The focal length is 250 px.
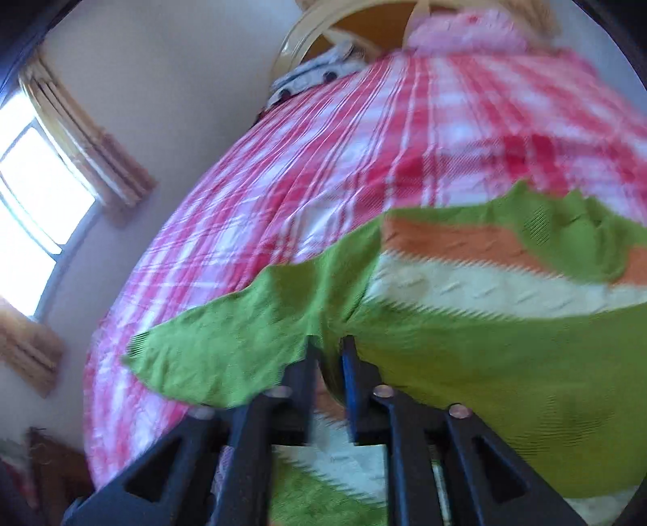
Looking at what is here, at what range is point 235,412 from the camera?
0.214 feet

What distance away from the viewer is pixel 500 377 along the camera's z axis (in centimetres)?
10.0

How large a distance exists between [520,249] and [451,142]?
0.177 metres

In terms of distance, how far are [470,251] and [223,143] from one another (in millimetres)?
1987

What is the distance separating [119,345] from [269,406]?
0.551m

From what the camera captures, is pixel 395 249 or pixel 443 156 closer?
pixel 395 249

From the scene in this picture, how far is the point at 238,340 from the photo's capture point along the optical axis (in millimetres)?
211

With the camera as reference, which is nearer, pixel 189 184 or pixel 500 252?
pixel 500 252

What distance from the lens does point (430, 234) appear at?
7.11 inches

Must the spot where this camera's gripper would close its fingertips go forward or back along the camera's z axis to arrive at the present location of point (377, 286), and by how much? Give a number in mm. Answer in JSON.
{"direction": "forward", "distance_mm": 43}

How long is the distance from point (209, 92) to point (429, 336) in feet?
7.290

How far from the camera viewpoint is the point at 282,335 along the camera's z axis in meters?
0.182

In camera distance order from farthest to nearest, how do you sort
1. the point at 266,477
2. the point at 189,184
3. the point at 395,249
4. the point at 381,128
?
1. the point at 189,184
2. the point at 381,128
3. the point at 395,249
4. the point at 266,477

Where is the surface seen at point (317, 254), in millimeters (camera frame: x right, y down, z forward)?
(-7, -24, 243)

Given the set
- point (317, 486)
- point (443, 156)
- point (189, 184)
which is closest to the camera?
point (317, 486)

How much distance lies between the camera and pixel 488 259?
14.6 centimetres

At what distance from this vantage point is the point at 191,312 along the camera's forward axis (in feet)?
0.885

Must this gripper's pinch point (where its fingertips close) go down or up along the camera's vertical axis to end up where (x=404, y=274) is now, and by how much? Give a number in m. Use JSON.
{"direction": "up", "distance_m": 0.039}

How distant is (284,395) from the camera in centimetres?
7.2

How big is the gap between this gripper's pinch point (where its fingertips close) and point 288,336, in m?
0.059

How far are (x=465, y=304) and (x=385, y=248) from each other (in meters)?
0.076

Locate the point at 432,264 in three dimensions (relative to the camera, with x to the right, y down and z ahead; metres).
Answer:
(0.075, -0.011, 0.165)

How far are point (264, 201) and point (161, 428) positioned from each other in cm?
35.1

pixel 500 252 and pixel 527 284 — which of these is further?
pixel 500 252

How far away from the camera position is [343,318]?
0.572ft

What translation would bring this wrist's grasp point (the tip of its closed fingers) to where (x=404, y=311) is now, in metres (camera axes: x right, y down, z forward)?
(0.050, -0.016, 0.026)

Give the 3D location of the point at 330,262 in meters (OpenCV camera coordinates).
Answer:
(0.005, -0.014, 0.212)
